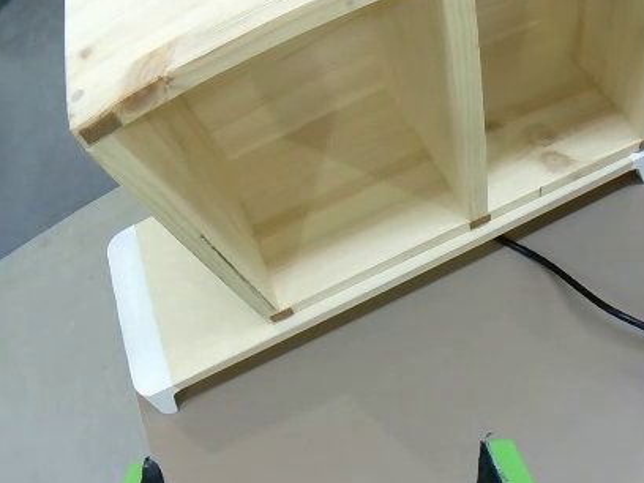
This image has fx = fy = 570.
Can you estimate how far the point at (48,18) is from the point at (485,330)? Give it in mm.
roughly 3023 millimeters
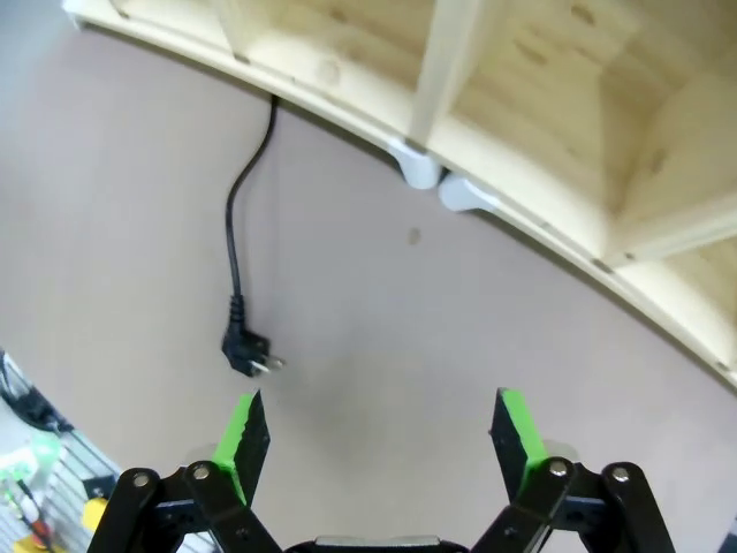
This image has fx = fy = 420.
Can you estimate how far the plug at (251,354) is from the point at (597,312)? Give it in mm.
roughly 331 millimeters
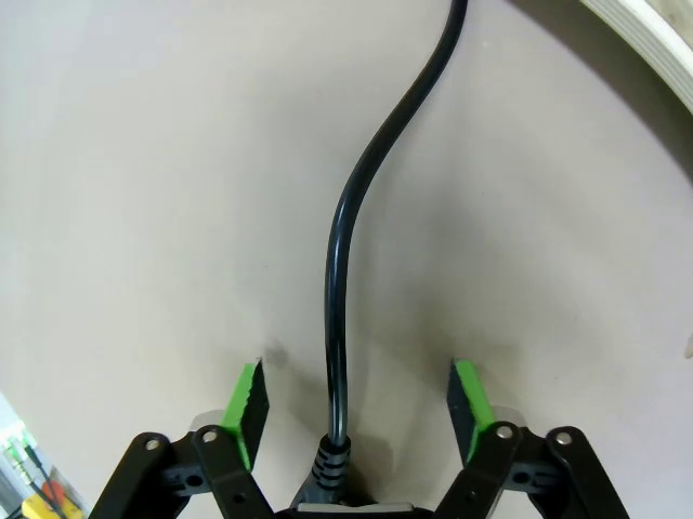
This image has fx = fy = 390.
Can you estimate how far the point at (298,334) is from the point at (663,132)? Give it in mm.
roughly 180 millimeters
